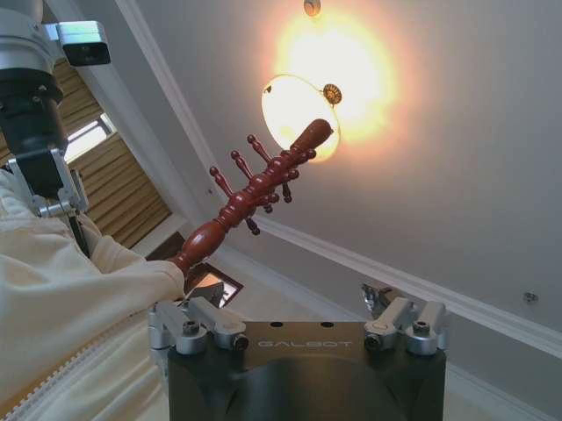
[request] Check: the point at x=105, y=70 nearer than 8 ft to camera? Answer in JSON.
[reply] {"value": false}
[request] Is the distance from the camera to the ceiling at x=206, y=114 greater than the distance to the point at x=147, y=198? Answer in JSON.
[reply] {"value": false}
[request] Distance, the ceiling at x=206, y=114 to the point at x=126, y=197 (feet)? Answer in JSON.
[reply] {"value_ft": 7.9}
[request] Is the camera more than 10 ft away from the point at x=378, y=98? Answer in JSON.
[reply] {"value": false}
